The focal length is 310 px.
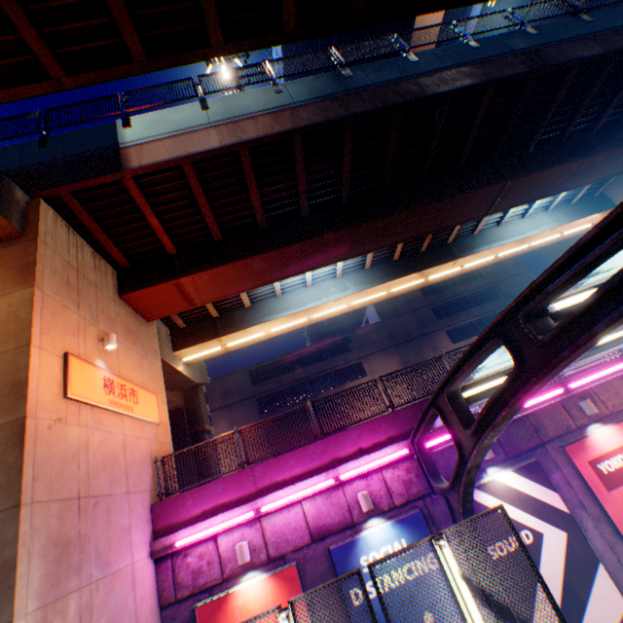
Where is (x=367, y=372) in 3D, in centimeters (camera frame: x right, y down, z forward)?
(563, 612, 3136)

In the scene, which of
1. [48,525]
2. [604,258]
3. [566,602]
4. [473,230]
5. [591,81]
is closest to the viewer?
[604,258]

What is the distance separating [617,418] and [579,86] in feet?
41.4

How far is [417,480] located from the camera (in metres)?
8.82

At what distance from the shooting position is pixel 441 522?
8391mm

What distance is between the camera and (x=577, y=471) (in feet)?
28.7

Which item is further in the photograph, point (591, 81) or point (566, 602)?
point (591, 81)

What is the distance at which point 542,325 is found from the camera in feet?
10.9

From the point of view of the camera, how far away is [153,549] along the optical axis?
26.7 feet

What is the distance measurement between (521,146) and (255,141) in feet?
40.2

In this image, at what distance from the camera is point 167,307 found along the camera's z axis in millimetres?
12492

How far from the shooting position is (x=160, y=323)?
50.1 feet

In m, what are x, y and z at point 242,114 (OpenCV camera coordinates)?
(-2.20, -6.31, 9.98)

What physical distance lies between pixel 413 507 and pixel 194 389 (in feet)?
49.6

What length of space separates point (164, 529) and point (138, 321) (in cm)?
706

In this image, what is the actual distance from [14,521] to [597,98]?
22.5m

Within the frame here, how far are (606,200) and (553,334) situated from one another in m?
24.5

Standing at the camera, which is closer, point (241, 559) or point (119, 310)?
point (241, 559)

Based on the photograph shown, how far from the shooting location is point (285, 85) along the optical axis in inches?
420

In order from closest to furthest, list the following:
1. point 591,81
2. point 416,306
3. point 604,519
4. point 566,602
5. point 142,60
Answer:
point 142,60
point 566,602
point 604,519
point 591,81
point 416,306

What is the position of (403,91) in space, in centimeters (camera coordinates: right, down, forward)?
(307, -735, 1038)

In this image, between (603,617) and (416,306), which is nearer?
(603,617)

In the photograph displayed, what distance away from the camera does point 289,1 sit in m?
6.98
